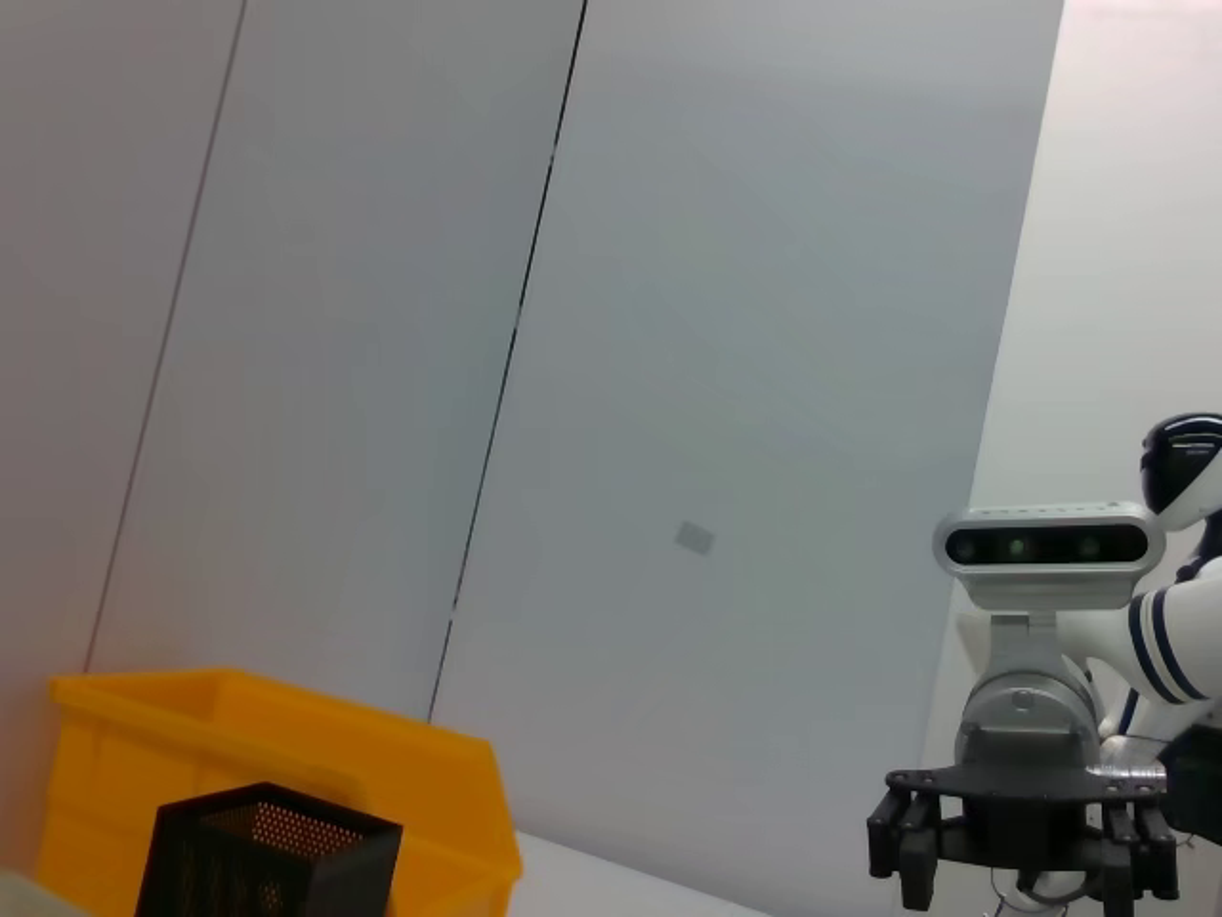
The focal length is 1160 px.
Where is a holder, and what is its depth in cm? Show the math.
Pixel: (270, 849)
Edge pixels: (149, 850), (398, 850)
Apparent size = 398 − 149 = 249 px
Real size ≈ 9.5 cm
Depth = focal length × real size / apparent size = 1160 × 9.5 / 249 = 44.3 cm
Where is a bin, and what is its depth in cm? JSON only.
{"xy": [289, 755], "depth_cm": 53.3}
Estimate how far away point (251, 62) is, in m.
0.661
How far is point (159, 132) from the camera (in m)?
0.608
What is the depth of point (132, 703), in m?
0.560
